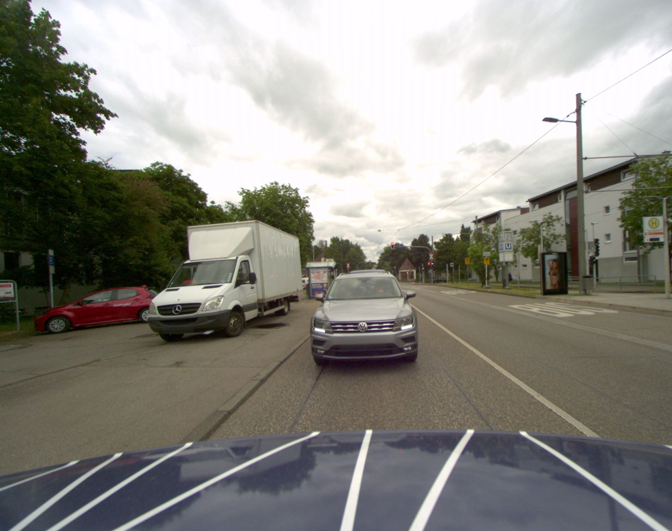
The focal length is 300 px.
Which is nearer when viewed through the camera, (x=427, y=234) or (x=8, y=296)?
(x=8, y=296)

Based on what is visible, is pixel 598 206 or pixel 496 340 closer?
pixel 496 340

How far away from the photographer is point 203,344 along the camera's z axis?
26.7 feet

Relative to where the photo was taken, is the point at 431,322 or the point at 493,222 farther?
the point at 493,222

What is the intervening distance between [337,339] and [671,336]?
8206 millimetres

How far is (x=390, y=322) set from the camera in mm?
4645

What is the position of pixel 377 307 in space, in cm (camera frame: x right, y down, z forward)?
(77, 77, 539)

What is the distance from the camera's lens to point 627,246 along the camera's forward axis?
24.7 metres

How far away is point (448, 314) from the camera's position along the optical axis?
1167 cm

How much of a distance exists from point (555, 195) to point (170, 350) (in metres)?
40.6

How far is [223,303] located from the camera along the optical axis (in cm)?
786

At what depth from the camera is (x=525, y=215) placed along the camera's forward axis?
3929 cm

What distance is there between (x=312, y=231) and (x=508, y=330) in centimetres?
4684

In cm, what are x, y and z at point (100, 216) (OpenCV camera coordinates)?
(-1008, -209, 1440)

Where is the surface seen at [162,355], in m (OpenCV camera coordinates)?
(-3.86, 2.04, 7.17)

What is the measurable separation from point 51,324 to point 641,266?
38198 millimetres

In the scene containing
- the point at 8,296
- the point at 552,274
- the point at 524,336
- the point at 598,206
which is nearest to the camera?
the point at 524,336

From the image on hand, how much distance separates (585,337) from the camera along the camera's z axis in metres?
6.78

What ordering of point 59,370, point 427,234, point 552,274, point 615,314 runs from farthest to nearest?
1. point 427,234
2. point 552,274
3. point 615,314
4. point 59,370

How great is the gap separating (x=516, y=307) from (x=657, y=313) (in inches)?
206

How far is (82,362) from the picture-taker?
713 cm

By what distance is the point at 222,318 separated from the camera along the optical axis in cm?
771

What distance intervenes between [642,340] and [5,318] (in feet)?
73.7
